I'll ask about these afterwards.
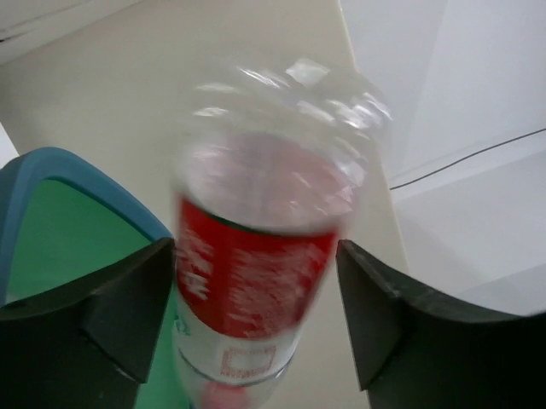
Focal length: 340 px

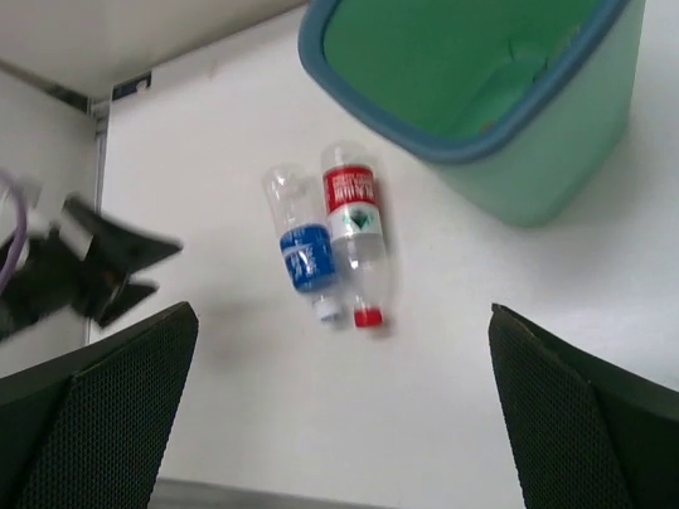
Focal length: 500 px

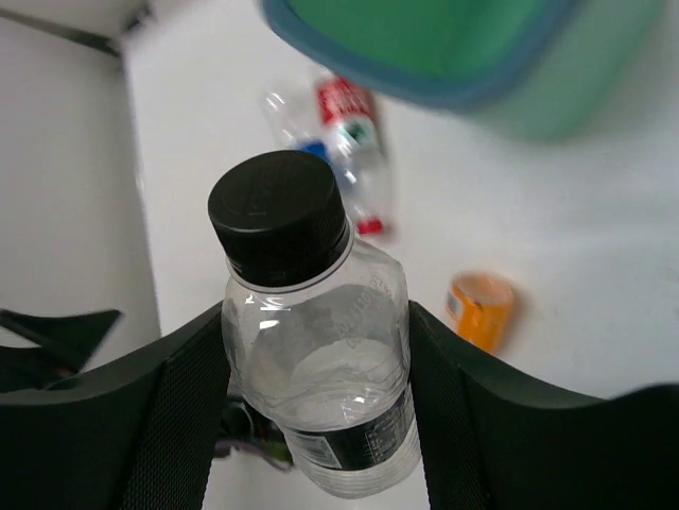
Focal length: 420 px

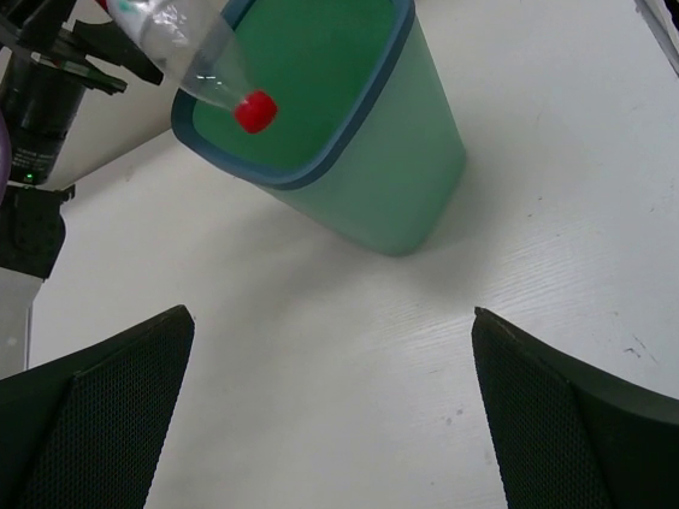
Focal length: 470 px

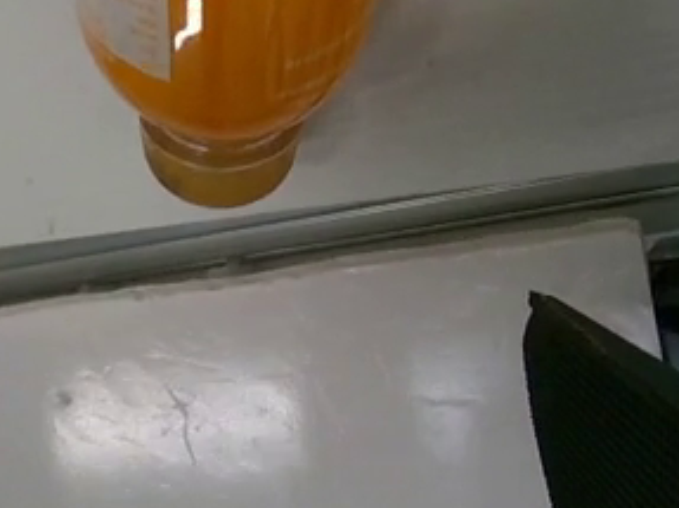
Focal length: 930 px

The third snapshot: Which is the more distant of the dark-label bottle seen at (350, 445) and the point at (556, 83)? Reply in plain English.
For the dark-label bottle seen at (350, 445) versus the point at (556, 83), the deeper object is the point at (556, 83).

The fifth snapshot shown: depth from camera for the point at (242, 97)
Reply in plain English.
The point at (242, 97) appears at a camera distance of 17.1cm.

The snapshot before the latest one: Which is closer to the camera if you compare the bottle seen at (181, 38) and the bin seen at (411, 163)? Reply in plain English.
Comparing the bottle seen at (181, 38) with the bin seen at (411, 163), the nearer to the camera is the bottle.

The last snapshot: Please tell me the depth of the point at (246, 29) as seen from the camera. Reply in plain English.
The photo places the point at (246, 29) at a depth of 15.9cm.

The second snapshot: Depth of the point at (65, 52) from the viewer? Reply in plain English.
The point at (65, 52) is at a depth of 87.0cm.

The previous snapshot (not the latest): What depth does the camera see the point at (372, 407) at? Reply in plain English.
The estimated depth of the point at (372, 407) from the camera is 55.5cm.

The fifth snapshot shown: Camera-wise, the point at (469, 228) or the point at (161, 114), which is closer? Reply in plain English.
From the camera's viewpoint, the closer of the point at (469, 228) and the point at (161, 114) is the point at (161, 114).

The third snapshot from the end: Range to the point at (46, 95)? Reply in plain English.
The z-distance from the camera to the point at (46, 95) is 81.6cm.

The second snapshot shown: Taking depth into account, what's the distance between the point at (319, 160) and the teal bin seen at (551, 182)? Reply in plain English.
Taking depth into account, the point at (319, 160) and the teal bin seen at (551, 182) are 35.3cm apart.

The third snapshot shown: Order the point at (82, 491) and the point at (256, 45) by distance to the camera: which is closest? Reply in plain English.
In the depth comparison of the point at (82, 491) and the point at (256, 45), the closer one is the point at (82, 491).

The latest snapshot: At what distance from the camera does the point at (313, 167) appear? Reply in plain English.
The point at (313, 167) lies at roughly 26.3cm from the camera.

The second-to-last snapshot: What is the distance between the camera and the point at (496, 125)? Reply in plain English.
The camera sees the point at (496, 125) at a depth of 58.5cm.

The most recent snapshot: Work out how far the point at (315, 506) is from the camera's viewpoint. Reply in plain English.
Looking through the camera, the point at (315, 506) is about 36.7cm away.

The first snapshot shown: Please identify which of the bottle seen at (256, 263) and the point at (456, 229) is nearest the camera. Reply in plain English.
The bottle seen at (256, 263) and the point at (456, 229) differ in depth, and the closer of them is the bottle seen at (256, 263).

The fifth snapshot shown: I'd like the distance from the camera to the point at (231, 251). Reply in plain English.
Relative to the camera, the point at (231, 251) sits at a depth of 29.2cm.

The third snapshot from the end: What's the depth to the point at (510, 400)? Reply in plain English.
The point at (510, 400) sits 6.1cm from the camera.

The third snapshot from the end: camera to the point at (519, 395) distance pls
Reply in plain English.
The z-distance from the camera to the point at (519, 395) is 6.6cm.

